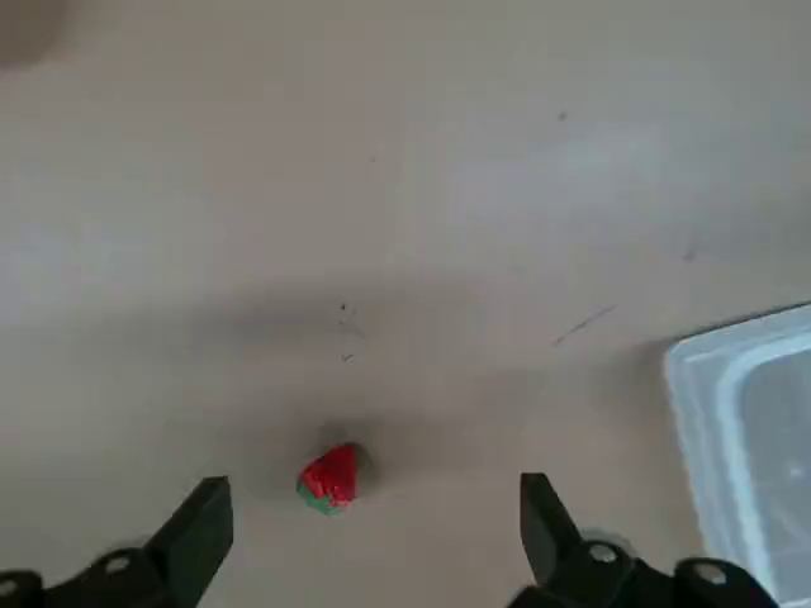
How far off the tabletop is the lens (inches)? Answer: 10.6in.
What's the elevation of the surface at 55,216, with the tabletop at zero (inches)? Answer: 0.0in.
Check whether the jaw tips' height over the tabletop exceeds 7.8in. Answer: No.
